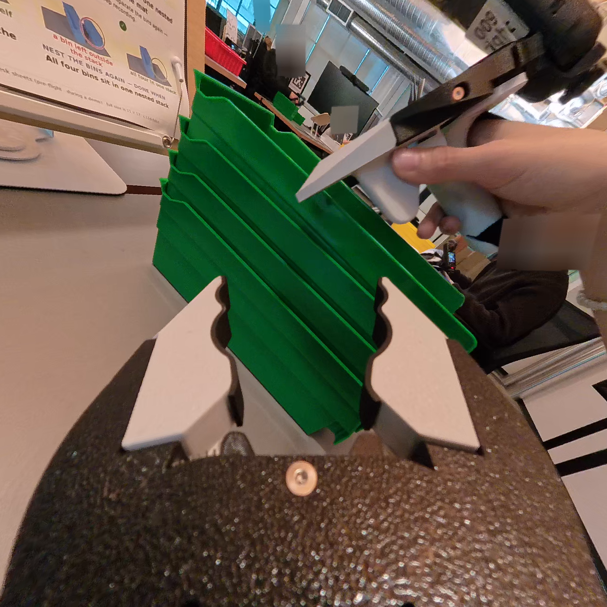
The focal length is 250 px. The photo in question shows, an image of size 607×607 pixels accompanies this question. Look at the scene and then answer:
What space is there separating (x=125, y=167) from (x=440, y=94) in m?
0.450

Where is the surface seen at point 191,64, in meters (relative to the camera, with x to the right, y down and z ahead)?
(-0.138, -0.292, 0.312)

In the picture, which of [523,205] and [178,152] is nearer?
[523,205]

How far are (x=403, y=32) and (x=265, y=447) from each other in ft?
23.021

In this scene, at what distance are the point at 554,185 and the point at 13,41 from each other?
37.8 cm

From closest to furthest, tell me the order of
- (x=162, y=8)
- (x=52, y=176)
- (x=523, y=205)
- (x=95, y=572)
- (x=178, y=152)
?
1. (x=95, y=572)
2. (x=523, y=205)
3. (x=178, y=152)
4. (x=162, y=8)
5. (x=52, y=176)

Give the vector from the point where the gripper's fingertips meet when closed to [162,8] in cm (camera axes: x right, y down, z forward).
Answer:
(-14.6, -29.2, 11.2)

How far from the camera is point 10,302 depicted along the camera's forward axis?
0.638 ft

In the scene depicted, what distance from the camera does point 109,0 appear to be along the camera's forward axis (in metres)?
0.227

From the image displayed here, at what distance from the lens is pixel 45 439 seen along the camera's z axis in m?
0.158

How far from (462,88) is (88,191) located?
0.392 metres

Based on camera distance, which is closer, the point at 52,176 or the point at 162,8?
the point at 162,8

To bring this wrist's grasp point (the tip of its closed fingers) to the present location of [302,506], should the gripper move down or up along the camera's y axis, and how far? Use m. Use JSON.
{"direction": "down", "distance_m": 0.051}

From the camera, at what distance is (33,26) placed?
0.631ft

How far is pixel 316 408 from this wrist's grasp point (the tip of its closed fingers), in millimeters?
149

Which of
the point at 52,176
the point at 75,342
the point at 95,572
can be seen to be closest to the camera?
the point at 95,572

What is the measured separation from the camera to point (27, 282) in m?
0.211

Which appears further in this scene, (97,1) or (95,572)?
(97,1)

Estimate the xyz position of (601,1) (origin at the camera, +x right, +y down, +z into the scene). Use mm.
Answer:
(3299, -3345, 2820)

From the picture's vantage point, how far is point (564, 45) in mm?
142

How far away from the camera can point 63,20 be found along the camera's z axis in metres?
0.206

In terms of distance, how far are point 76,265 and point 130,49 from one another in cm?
21.9

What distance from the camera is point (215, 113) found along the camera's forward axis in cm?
19.4

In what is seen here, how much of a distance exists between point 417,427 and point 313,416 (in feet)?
0.675

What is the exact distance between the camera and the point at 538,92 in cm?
16.8

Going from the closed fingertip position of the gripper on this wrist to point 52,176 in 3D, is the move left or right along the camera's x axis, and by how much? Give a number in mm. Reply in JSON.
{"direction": "left", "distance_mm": 291}

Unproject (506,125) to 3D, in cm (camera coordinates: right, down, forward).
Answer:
(12.6, -11.1, 15.8)
